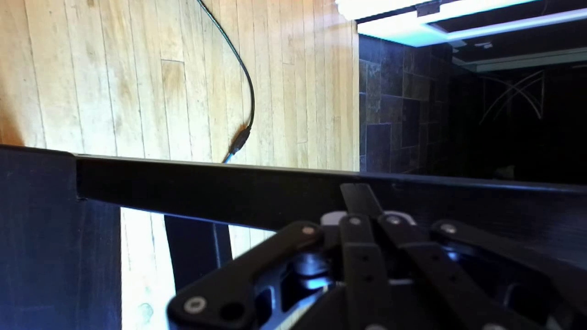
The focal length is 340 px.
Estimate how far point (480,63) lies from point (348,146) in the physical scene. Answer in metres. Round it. Approximately 3.5m
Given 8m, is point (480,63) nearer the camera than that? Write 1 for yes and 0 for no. 1
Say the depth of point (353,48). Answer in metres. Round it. Approximately 1.5m
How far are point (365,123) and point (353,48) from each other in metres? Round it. Approximately 0.4m
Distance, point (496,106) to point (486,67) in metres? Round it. Approximately 0.6m
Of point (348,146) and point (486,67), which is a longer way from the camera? Point (486,67)
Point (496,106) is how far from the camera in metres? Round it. Approximately 4.6m
